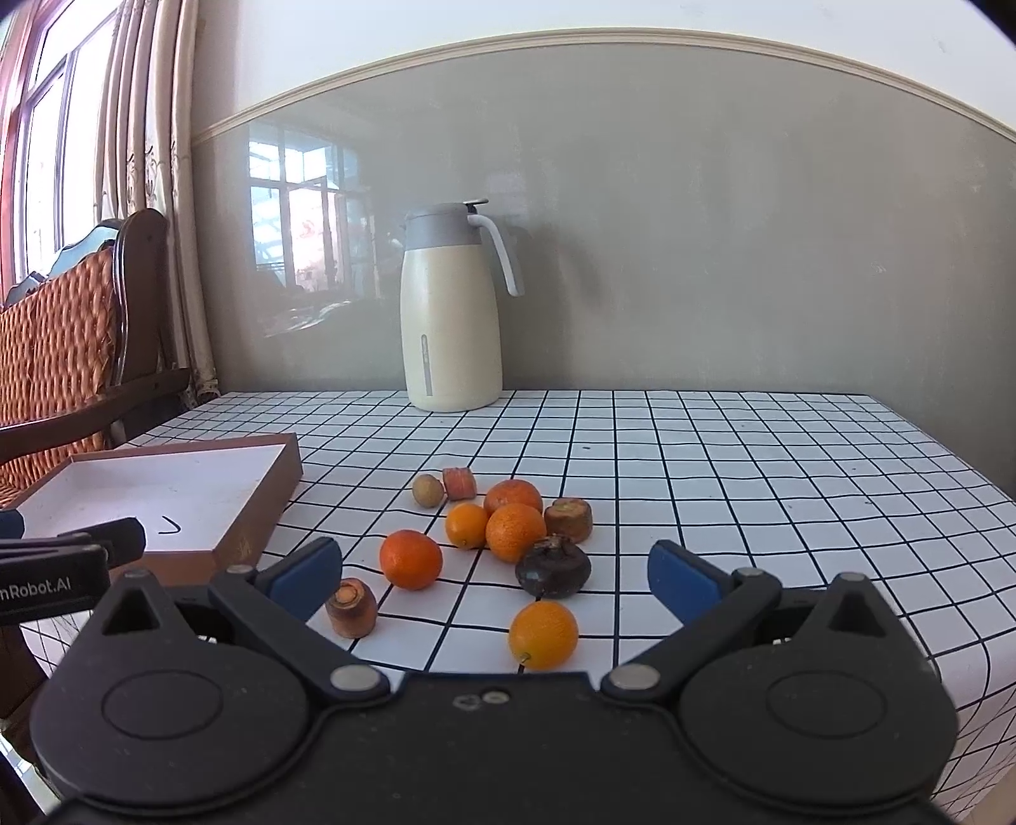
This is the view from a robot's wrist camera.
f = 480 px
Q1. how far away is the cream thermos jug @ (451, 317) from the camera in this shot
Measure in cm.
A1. Depth: 59.0 cm.

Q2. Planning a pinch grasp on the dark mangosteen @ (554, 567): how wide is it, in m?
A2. That'd be about 0.041 m.

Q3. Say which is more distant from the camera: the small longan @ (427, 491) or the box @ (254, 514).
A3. It would be the small longan.

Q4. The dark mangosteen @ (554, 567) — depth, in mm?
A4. Approximately 271 mm.

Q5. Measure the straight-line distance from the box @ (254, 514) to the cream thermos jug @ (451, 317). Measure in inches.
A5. Close to 14.1 in.

